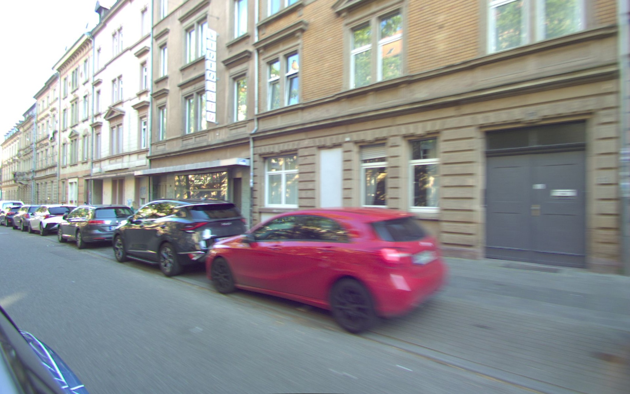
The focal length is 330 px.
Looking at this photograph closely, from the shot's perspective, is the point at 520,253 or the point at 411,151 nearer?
the point at 520,253

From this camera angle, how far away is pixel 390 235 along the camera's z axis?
3.85m

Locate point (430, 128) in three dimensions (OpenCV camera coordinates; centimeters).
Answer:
(315, -173, 861)

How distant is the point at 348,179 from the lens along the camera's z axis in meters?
10.3

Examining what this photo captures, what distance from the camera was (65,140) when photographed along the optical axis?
108 feet

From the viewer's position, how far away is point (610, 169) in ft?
20.8

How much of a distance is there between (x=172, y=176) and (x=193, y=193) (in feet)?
5.01

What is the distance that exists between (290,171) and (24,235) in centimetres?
1470

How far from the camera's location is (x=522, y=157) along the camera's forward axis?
24.8 ft

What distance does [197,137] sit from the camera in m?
16.4

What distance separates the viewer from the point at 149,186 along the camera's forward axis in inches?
779

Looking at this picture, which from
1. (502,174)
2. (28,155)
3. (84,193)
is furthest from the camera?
(28,155)

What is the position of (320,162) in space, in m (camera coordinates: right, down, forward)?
(0.36, -1.10, 11.16)

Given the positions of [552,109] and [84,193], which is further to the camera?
[84,193]

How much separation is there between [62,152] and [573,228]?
41057mm

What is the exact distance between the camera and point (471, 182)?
7926 mm

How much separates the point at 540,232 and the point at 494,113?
9.29 ft

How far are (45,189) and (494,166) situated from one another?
154 ft

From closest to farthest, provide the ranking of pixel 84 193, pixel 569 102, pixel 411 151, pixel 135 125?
pixel 569 102 < pixel 411 151 < pixel 135 125 < pixel 84 193

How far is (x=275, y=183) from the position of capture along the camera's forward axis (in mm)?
13509

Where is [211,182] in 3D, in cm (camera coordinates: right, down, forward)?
(-604, -79, 2013)

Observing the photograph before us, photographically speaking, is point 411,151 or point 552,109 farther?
point 411,151

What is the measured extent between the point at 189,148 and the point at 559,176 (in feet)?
49.7
